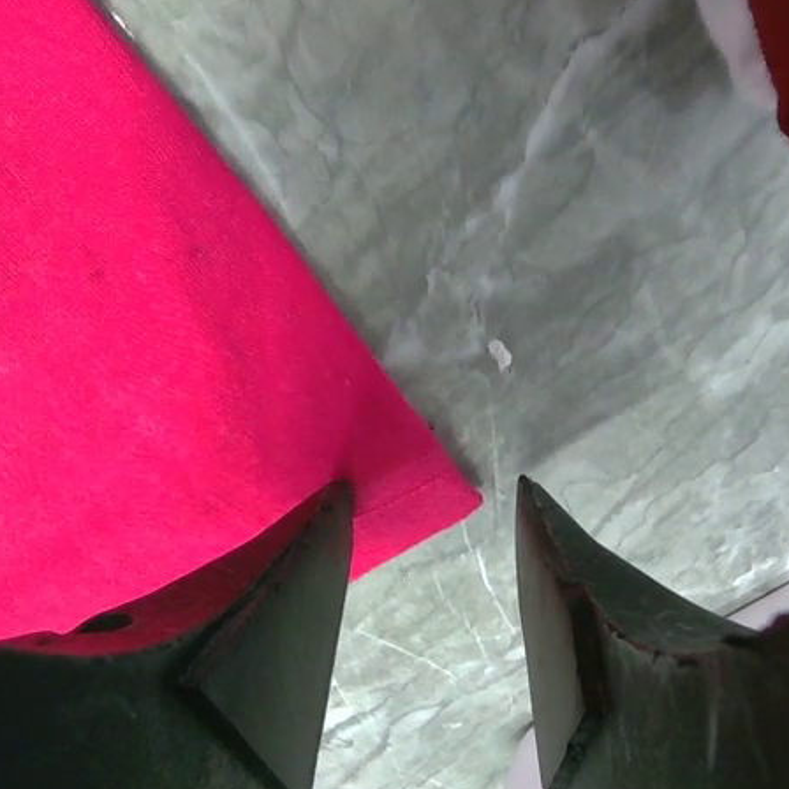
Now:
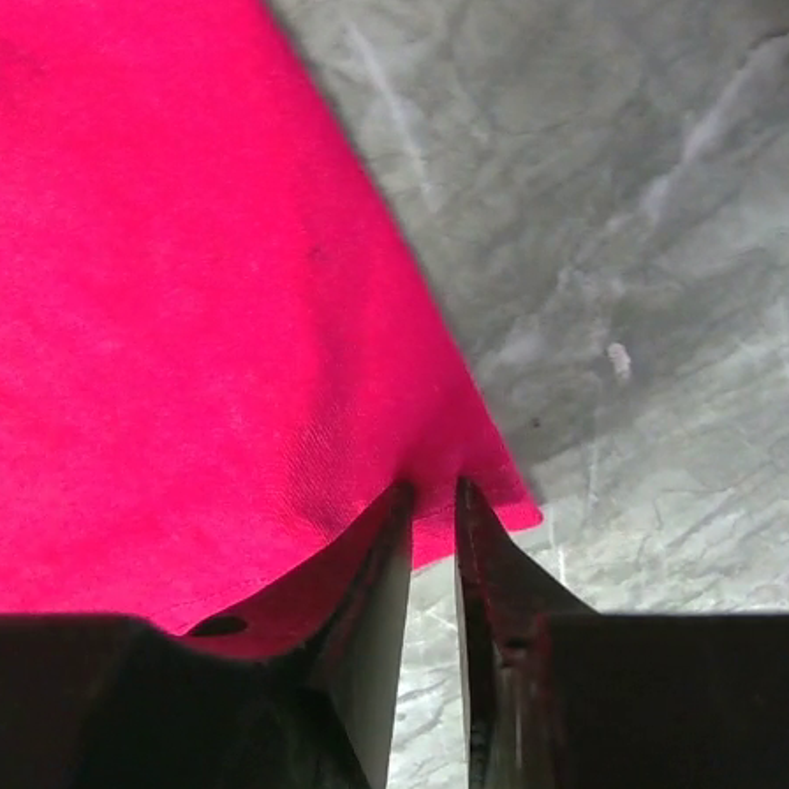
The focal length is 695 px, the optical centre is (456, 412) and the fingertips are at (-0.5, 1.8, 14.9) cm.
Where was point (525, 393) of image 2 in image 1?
[416, 397]
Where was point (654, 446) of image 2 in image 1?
[550, 439]
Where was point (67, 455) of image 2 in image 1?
out of view
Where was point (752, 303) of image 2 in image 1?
[619, 290]
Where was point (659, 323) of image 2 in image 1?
[533, 316]
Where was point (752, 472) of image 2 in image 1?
[652, 457]
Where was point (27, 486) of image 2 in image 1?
out of view
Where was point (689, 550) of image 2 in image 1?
[606, 540]
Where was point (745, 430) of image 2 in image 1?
[637, 415]
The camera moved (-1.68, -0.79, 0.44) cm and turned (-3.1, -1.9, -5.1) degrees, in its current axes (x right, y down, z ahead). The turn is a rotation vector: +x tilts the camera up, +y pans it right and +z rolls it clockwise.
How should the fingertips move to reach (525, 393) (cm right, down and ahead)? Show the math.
In image 1: (416, 397)
Lens distortion: small
Corrected for the turn = (416, 397) rotated by (3.1, 1.9, 5.1) degrees = (442, 357)
Disparity in x = 442 - 525 = -83 px
Pixels from centre = 442 - 456 = -14 px
Depth = (focal length * move right - pixels from centre * move ahead) / disparity = (695 * (-1.68) - (-14) * 0.44) / (-83) = (-1167.6 - (-6.16)) / (-83) = -1161.44 / (-83) = 14.0 cm
Right of the camera = (x - centre x) * depth / focal length = (525 - 456) * 14.0 / 695 = 1.4 cm
Down from the camera = (y - centre y) * depth / focal length = (393 - 412) * 14.0 / 695 = -0.4 cm
From the fingertips = (right, down, depth) - fingertips = (1.4, -0.4, 14.0) - (-0.5, 1.8, 14.9) = (1.9, -2.2, -0.9) cm
If I closed now, would that point be between the fingertips? no
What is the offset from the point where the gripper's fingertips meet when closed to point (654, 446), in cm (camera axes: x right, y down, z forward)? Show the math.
In image 1: (550, 439)
Lens distortion: small
Corrected for the turn = (550, 439) rotated by (3.1, 1.9, 5.1) degrees = (572, 411)
Disparity in x = 572 - 654 = -82 px
Pixels from centre = 572 - 456 = 116 px
Depth = (focal length * move right - pixels from centre * move ahead) / disparity = (695 * (-1.68) - 116 * 0.44) / (-82) = (-1167.6 - 51.04) / (-82) = -1218.64 / (-82) = 14.9 cm
Right of the camera = (x - centre x) * depth / focal length = (654 - 456) * 14.9 / 695 = 4.2 cm
Down from the camera = (y - centre y) * depth / focal length = (446 - 412) * 14.9 / 695 = 0.7 cm
From the fingertips = (right, down, depth) - fingertips = (4.2, 0.7, 14.9) - (-0.5, 1.8, 14.9) = (4.7, -1.1, 0.0) cm
If I closed now, would that point be between the fingertips? maybe
